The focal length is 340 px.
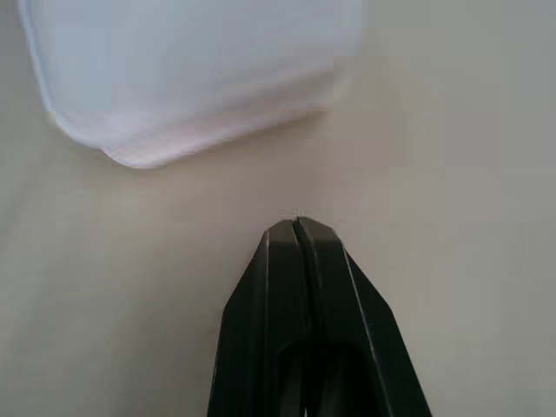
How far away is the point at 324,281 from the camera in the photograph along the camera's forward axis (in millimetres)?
63

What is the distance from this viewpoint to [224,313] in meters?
0.064

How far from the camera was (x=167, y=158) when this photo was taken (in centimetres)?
11.4

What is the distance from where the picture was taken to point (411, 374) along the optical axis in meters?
0.055

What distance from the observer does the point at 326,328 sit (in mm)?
57

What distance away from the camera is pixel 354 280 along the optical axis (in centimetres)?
6.5

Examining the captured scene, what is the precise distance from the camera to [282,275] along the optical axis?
2.60 inches

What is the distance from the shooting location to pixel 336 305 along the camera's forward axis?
0.060 metres

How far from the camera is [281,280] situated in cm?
6.5
